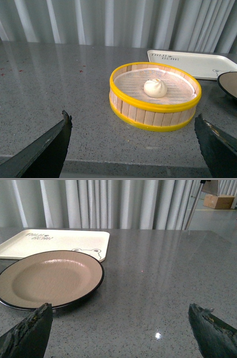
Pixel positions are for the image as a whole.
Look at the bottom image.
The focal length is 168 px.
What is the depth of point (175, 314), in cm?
31.9
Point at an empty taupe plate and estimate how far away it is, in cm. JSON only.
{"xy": [48, 277], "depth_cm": 39.0}
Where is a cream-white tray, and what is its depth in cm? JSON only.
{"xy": [48, 243], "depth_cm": 62.1}
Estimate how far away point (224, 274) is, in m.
0.442
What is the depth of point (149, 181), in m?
0.691
